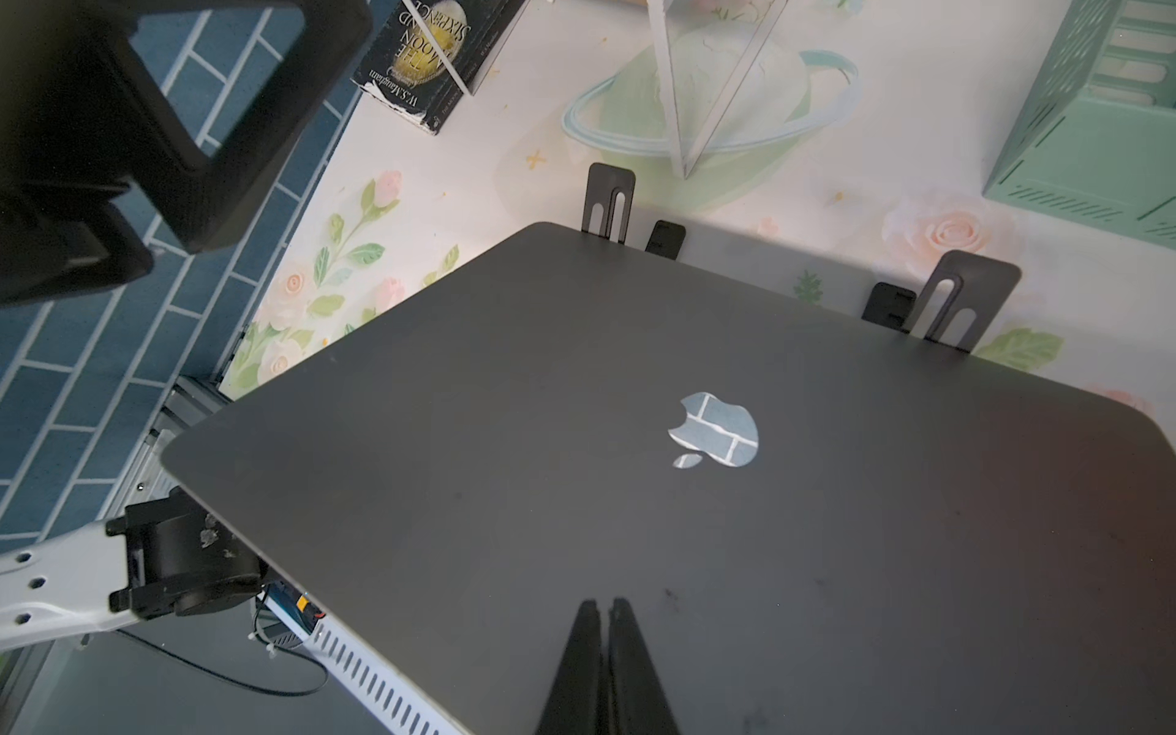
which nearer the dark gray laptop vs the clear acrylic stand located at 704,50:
dark gray laptop
